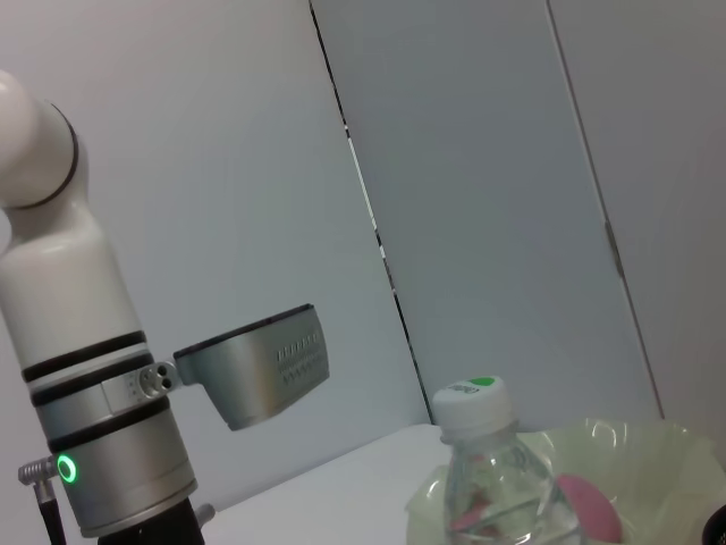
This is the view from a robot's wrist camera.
1. between the point at (342,503) and the pink peach @ (588,508) which is further from camera
point at (342,503)
2. between the point at (456,327) and the point at (589,355) which is further from camera
point at (456,327)
3. between the point at (495,394) and the point at (676,396) which is further from camera
point at (676,396)
4. between the point at (442,396) and the point at (529,100) which is further from camera
point at (529,100)
5. Estimate how far the pink peach @ (588,508) lies from the point at (442,396) in the physical scene. Answer in millimetres. Just the number.
222
6. Work out how far the point at (456,327) is from the point at (529,100). Answer in millimetres. Just the number.
302
